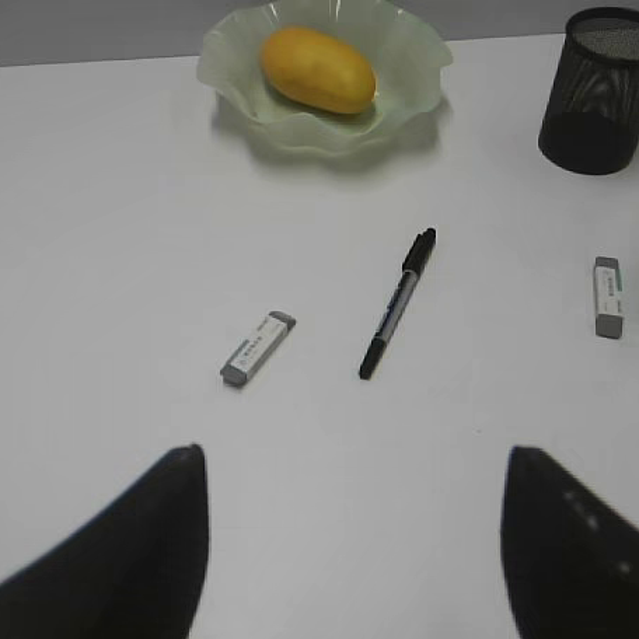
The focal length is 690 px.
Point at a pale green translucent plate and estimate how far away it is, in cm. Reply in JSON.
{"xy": [408, 55], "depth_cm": 61.6}
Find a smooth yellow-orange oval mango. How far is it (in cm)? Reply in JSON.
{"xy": [314, 69], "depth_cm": 57.3}
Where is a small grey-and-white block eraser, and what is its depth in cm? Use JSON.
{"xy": [607, 272], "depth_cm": 47.0}
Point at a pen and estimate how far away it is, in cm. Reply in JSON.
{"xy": [419, 251], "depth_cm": 48.4}
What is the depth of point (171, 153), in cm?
57.4
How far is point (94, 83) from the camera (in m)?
0.64
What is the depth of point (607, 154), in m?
0.54
